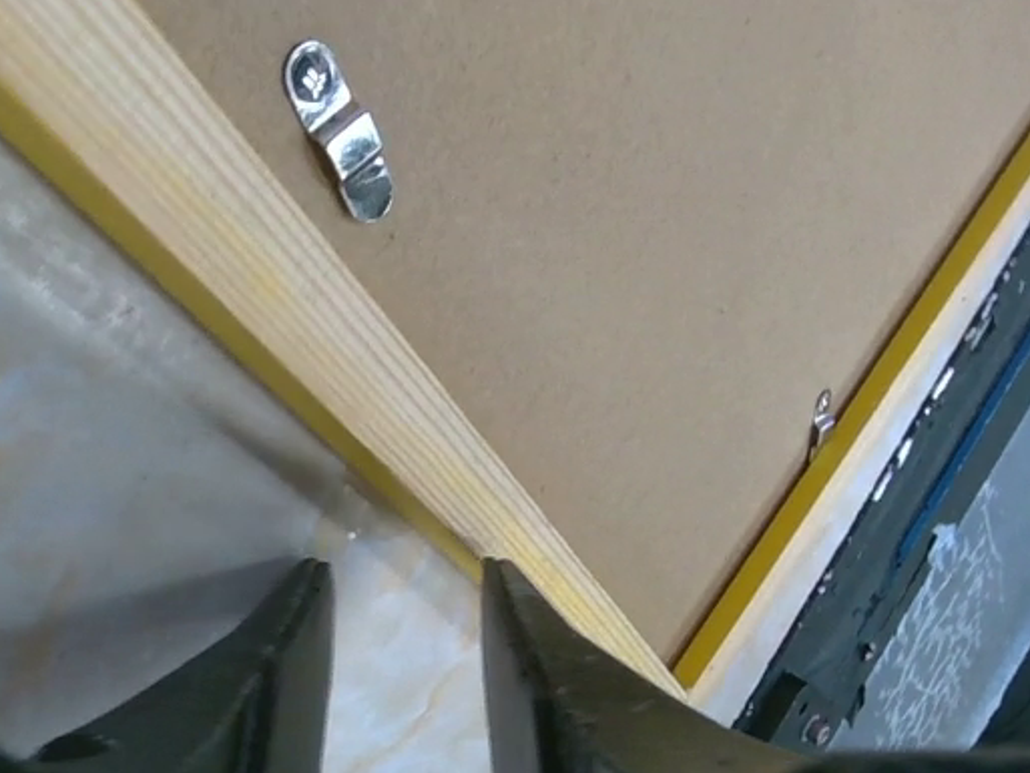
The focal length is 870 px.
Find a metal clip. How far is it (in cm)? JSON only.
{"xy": [340, 129], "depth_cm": 11.6}
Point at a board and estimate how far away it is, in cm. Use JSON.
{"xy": [695, 165], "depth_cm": 17.2}
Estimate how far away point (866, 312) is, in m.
0.249
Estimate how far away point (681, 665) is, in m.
0.248
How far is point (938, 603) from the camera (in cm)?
45.9
